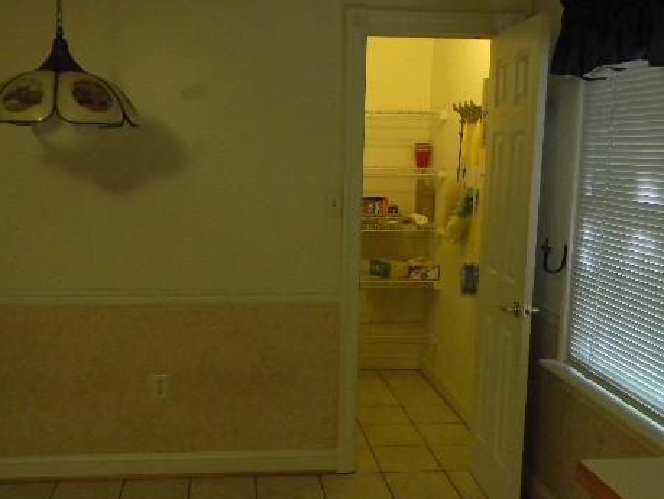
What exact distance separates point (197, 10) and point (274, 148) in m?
0.67

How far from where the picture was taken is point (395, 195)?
5.07 metres

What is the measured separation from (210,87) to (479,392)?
1824 millimetres

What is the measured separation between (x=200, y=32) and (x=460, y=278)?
6.92 feet

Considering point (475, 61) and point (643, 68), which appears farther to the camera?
point (475, 61)

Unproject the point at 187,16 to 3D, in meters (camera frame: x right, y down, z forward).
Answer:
(-0.62, -1.00, 3.18)

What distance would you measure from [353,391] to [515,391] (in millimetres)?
831

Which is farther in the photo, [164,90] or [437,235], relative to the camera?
[437,235]

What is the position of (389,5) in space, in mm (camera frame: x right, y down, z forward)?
(254, -1083, 3327)

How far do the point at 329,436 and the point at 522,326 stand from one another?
3.73 feet

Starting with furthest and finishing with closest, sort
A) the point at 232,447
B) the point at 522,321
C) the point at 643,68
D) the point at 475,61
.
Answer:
the point at 475,61 → the point at 232,447 → the point at 522,321 → the point at 643,68

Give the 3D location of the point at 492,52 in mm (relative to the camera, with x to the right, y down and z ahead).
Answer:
(702, -862, 3309)

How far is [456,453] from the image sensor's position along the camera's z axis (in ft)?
12.3

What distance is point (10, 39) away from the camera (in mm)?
3081

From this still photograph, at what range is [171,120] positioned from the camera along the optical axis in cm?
321

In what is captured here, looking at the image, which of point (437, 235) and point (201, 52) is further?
point (437, 235)

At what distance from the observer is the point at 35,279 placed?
3.21m

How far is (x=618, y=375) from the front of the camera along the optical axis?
2.60 meters

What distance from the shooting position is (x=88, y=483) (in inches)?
130

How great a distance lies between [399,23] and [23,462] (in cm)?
263

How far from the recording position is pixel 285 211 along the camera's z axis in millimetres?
3336

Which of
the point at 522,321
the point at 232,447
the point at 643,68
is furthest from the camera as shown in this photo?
the point at 232,447

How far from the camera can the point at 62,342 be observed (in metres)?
3.27
